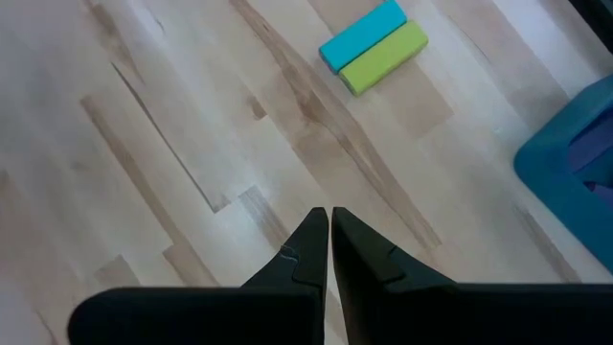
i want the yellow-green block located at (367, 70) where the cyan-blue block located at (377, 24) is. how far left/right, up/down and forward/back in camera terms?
Right 0.9cm / up 3.9cm / forward 0.2cm.
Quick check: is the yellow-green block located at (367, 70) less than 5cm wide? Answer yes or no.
Yes.
